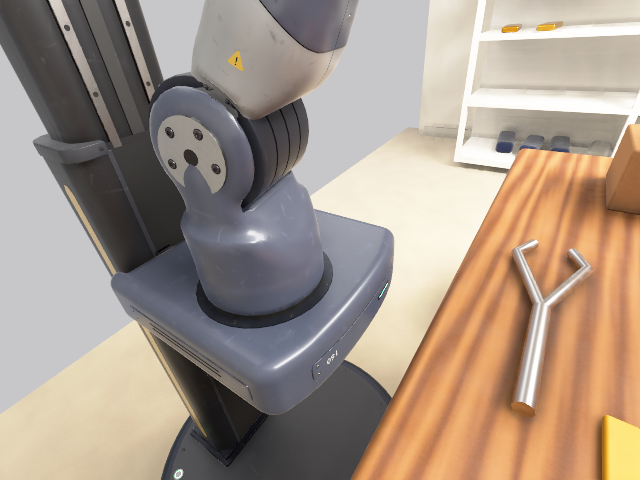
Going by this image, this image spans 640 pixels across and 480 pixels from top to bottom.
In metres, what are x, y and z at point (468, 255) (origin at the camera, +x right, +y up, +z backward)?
(0.190, -0.020, -0.418)

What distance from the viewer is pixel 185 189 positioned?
0.927 ft

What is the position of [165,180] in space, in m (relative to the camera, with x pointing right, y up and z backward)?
(-0.208, 0.080, -0.440)

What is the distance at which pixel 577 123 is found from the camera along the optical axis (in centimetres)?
243.2

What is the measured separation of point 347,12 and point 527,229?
0.380 m

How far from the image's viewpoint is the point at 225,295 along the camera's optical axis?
0.326 metres

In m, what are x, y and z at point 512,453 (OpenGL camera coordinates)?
(0.135, -0.150, -0.229)

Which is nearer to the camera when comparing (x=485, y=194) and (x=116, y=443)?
(x=116, y=443)

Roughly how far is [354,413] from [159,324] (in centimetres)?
60.5

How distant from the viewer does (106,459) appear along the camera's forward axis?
1006 millimetres

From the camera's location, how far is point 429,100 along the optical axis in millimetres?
3164

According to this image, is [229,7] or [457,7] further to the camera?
[457,7]

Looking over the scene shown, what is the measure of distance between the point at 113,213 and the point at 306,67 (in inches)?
12.60

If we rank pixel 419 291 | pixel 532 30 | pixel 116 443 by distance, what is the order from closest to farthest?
pixel 116 443, pixel 419 291, pixel 532 30

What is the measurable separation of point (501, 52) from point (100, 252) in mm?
2994

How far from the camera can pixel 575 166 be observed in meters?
0.603

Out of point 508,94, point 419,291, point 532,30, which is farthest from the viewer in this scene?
point 508,94

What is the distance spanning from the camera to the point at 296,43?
0.643 feet

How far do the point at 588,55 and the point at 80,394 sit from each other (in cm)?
341.3

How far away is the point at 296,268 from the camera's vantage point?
0.326 metres

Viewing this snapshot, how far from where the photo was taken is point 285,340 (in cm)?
31.5

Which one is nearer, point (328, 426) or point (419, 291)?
point (328, 426)

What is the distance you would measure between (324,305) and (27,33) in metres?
0.385
